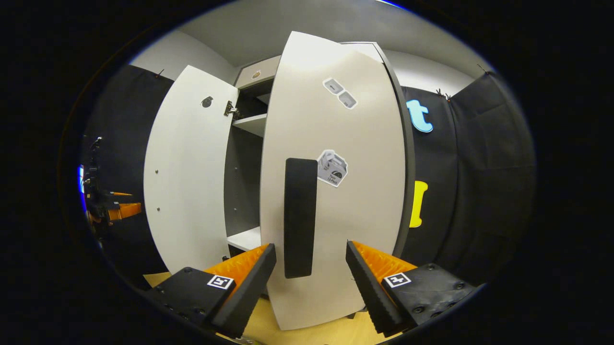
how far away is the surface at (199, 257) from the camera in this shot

Maybe 304 mm.

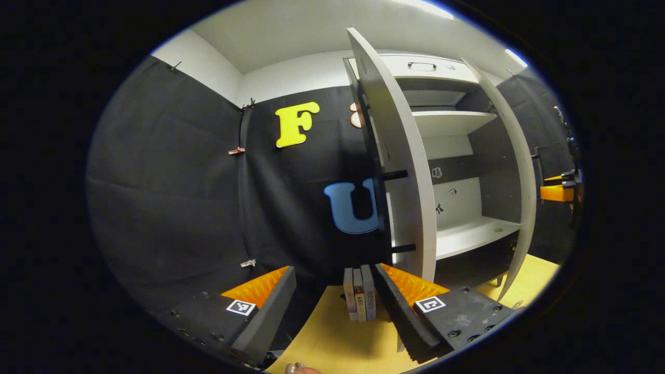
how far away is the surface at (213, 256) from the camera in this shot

Maybe 555 mm.

